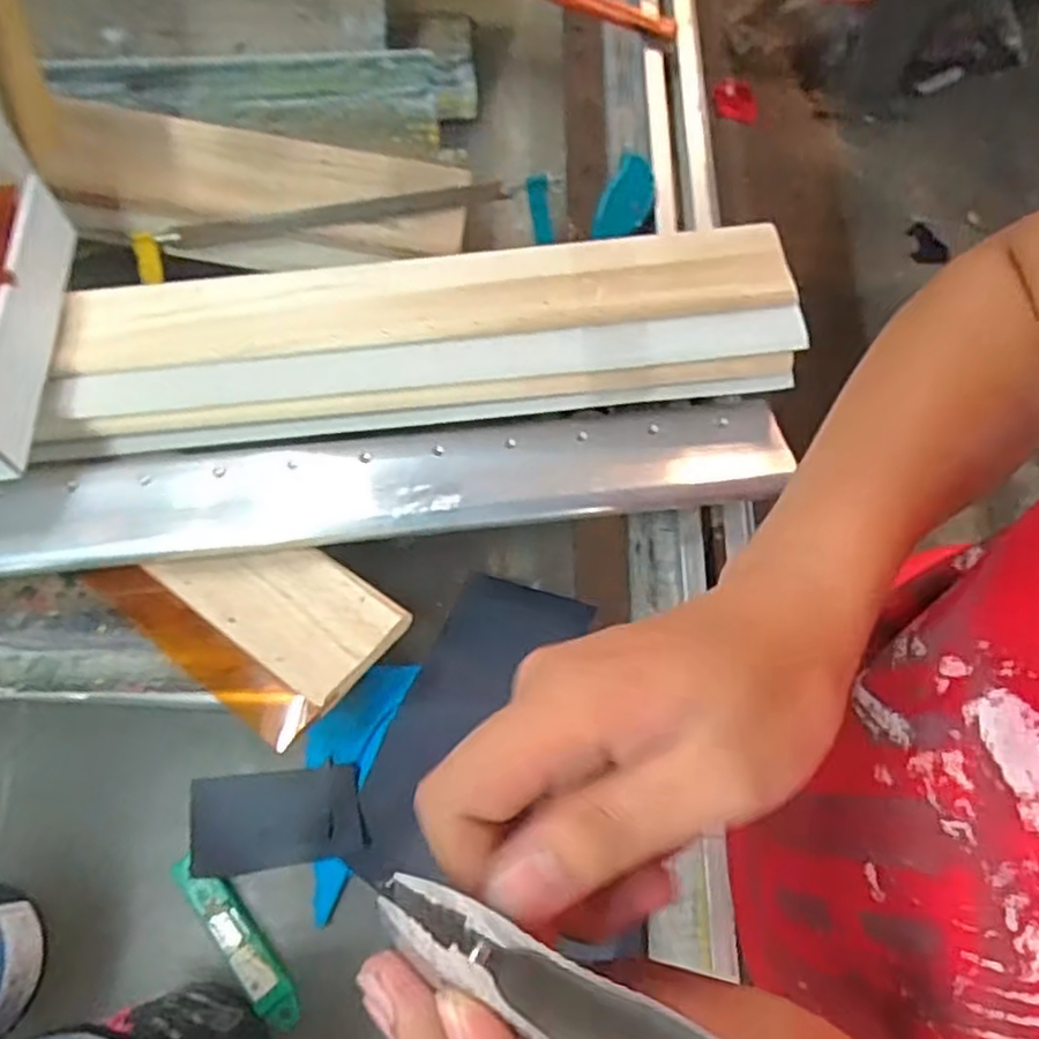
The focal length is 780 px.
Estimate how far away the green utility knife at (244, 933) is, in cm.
50.7
